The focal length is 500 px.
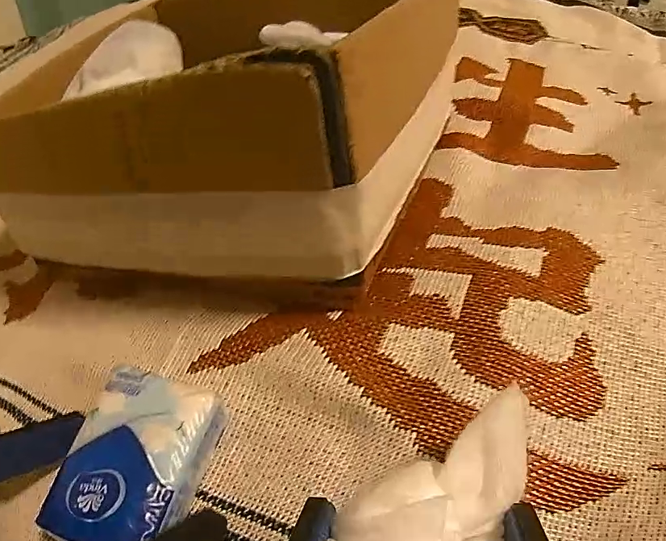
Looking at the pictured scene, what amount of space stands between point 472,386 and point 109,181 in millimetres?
162

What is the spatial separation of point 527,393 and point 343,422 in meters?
0.07

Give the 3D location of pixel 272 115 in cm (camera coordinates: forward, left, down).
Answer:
(14.9, 2.0, -4.8)

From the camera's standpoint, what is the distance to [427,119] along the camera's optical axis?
0.758ft

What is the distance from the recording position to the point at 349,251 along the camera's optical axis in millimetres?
187

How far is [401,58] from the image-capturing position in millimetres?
182

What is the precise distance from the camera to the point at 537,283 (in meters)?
0.20

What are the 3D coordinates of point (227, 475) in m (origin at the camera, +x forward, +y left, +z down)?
(0.164, 0.039, 0.070)

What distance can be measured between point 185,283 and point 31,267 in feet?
0.50

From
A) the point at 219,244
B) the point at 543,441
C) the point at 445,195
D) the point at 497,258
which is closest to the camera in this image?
the point at 543,441

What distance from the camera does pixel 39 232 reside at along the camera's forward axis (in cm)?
23.0

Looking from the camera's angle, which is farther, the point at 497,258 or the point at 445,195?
the point at 445,195

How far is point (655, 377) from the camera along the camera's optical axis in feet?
0.52

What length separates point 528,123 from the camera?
307mm

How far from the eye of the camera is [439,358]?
183 mm

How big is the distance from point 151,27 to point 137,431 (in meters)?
0.22

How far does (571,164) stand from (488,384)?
165 millimetres

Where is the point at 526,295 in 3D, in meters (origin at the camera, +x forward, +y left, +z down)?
(0.196, -0.080, 0.009)

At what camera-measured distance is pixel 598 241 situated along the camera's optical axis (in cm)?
21.1

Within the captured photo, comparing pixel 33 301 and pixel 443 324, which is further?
pixel 33 301

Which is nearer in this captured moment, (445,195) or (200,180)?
(200,180)

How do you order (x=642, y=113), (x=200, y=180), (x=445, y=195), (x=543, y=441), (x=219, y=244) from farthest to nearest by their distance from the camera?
(x=642, y=113) → (x=445, y=195) → (x=219, y=244) → (x=200, y=180) → (x=543, y=441)

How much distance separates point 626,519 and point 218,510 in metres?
0.14
